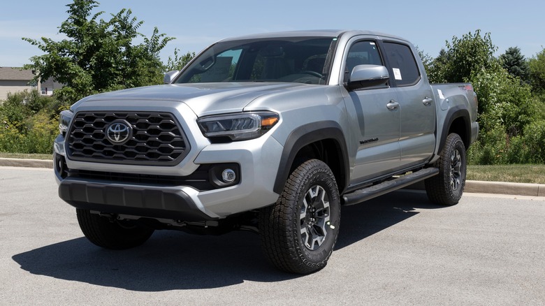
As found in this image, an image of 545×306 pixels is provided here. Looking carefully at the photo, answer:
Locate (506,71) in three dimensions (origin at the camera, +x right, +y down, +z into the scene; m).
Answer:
(16.21, -5.65, 46.59)

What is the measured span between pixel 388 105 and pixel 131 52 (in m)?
26.2

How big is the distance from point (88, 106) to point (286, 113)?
156cm

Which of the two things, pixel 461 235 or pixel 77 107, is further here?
pixel 461 235

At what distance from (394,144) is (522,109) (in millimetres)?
35994

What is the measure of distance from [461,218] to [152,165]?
4.31 m

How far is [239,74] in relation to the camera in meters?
6.55

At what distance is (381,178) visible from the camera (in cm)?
684

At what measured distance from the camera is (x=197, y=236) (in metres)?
7.04

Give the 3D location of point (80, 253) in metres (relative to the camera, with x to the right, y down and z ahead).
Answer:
(-1.80, 0.94, 6.29)

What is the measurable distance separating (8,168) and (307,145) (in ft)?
34.3

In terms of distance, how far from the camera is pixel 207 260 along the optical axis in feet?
19.5

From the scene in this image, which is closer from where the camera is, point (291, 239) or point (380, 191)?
point (291, 239)

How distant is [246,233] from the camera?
7.08m

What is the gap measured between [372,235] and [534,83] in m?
67.2

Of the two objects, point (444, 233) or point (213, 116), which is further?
point (444, 233)

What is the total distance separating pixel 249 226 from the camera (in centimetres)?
539

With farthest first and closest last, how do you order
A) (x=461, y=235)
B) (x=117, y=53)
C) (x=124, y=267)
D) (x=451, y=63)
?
1. (x=451, y=63)
2. (x=117, y=53)
3. (x=461, y=235)
4. (x=124, y=267)

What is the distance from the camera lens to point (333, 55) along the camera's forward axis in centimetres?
623

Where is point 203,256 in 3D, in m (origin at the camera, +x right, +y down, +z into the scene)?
(-0.63, 0.94, 6.15)

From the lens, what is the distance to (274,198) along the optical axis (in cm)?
500

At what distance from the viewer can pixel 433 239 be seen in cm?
670

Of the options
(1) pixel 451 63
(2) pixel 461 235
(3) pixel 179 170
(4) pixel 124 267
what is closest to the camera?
(3) pixel 179 170
